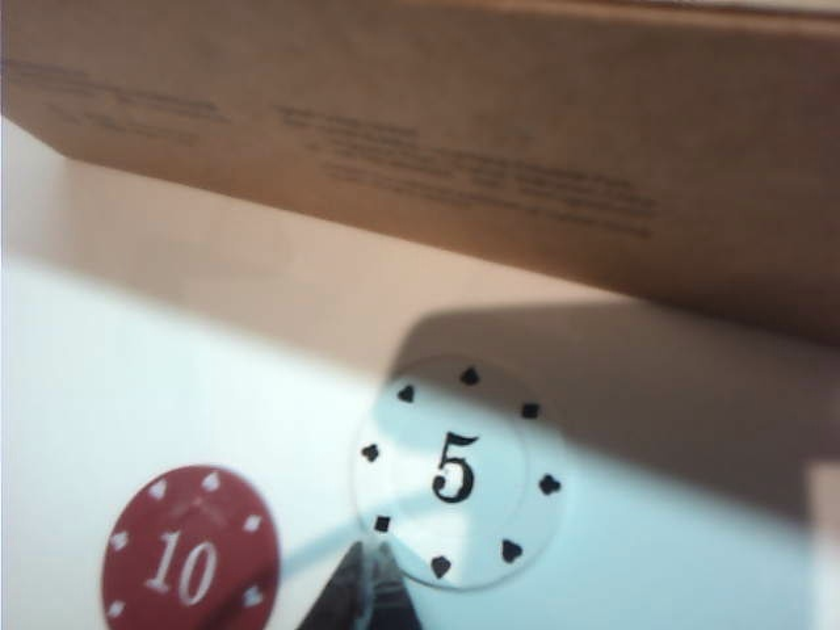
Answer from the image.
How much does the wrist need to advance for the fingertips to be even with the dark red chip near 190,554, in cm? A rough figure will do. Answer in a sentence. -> Along where the gripper points, the separation between its tips and the dark red chip near 190,554 is 1 cm.
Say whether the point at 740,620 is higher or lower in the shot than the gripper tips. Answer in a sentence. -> The point at 740,620 is lower in the shot.
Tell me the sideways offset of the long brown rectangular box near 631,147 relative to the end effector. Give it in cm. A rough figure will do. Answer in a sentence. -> To be in line with the long brown rectangular box near 631,147, the fingertips should slide 3 cm right.
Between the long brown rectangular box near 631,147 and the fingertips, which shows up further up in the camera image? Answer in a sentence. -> In the camera image, the long brown rectangular box near 631,147 appears further up.
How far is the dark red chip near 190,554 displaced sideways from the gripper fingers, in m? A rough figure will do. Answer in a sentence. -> Seen from the wrist camera, the dark red chip near 190,554 is offset from the fingertips by 0.04 m left.
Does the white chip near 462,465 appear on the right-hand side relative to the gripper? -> yep
